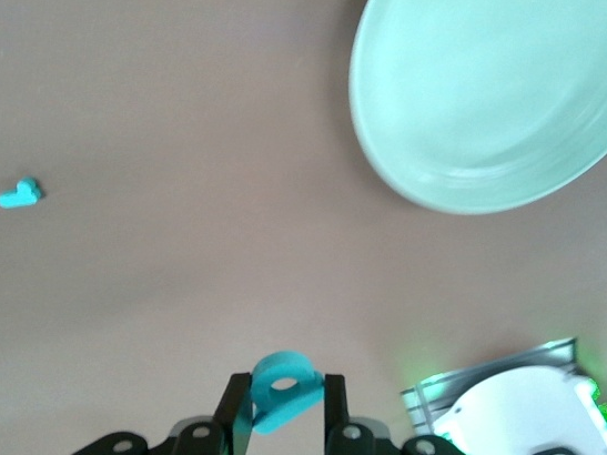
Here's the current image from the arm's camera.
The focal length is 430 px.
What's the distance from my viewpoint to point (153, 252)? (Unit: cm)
33cm

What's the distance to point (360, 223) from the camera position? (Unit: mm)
336mm

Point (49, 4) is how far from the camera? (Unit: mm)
238mm

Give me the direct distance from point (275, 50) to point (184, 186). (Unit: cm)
11cm

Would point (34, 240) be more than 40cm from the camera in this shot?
no

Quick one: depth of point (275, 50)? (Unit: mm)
260mm

